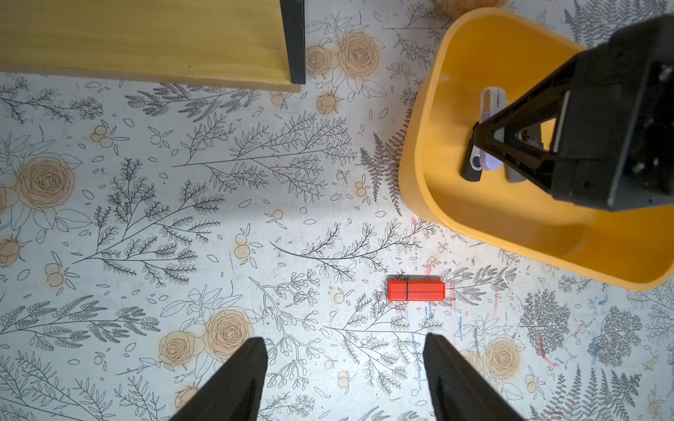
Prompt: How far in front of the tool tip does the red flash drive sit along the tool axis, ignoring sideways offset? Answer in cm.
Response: 10.1

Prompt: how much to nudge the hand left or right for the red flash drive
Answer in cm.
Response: right by 5.7

